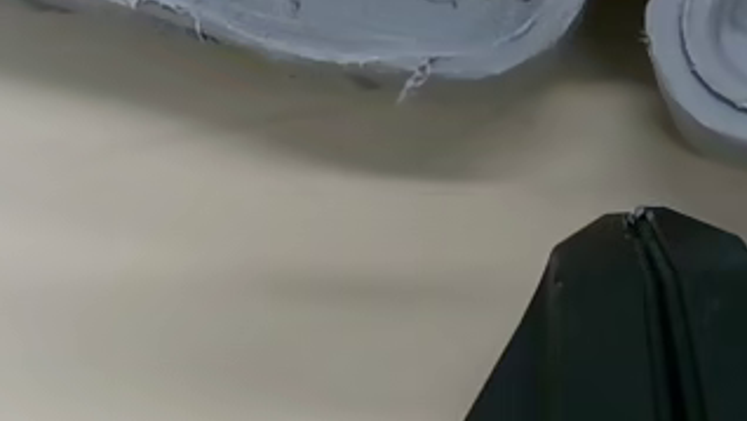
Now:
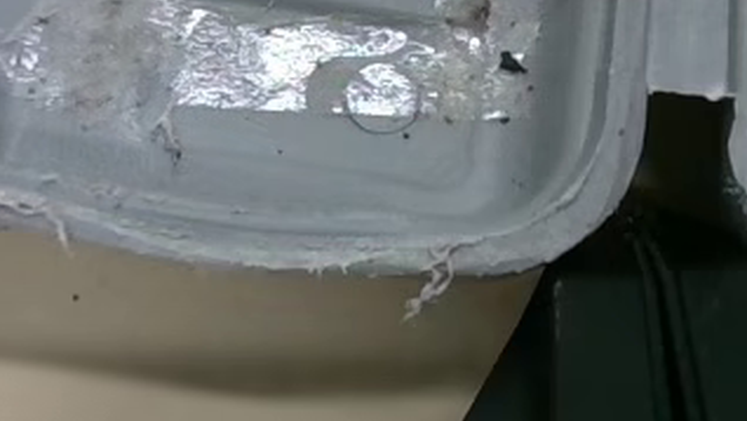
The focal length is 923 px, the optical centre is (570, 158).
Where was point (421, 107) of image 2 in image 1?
moved
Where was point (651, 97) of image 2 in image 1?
moved
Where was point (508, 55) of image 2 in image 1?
moved
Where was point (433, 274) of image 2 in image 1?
moved
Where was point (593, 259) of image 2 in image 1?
on the gripper
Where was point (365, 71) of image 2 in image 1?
moved
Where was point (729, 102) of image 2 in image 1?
moved
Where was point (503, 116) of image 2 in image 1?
moved
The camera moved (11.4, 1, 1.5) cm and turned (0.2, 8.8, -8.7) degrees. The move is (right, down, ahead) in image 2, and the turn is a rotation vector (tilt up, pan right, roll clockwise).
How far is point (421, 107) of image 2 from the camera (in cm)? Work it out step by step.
Match in image 1: it moved, so can't triangulate
Estimated depth ~ 9.1 cm
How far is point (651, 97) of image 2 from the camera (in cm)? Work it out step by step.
Match in image 1: it moved, so can't triangulate
Estimated depth ~ 8.5 cm
